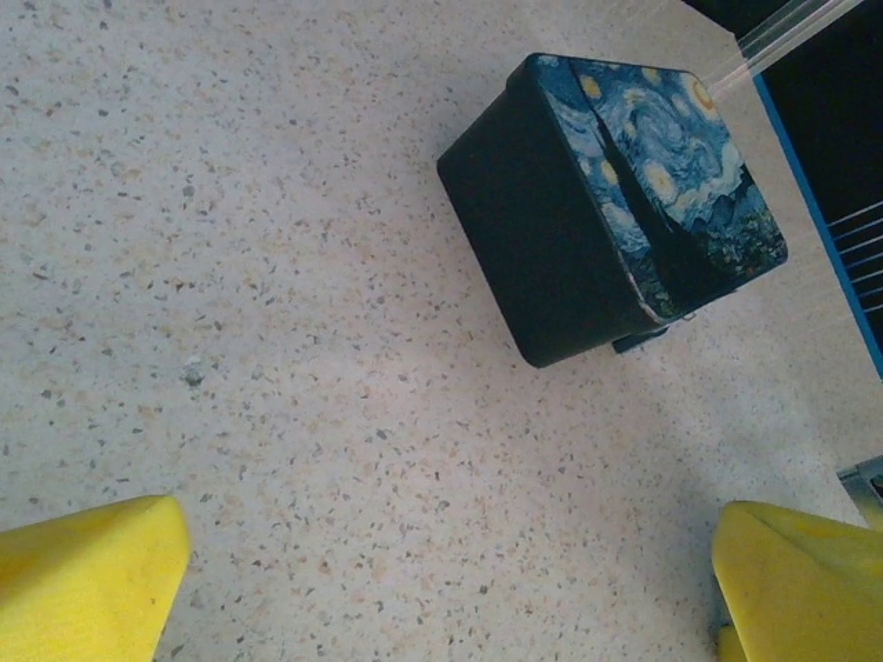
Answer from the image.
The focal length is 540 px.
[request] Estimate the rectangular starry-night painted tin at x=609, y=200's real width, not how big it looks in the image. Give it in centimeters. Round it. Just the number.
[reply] 13
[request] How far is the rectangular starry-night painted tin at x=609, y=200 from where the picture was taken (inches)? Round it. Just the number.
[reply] 9
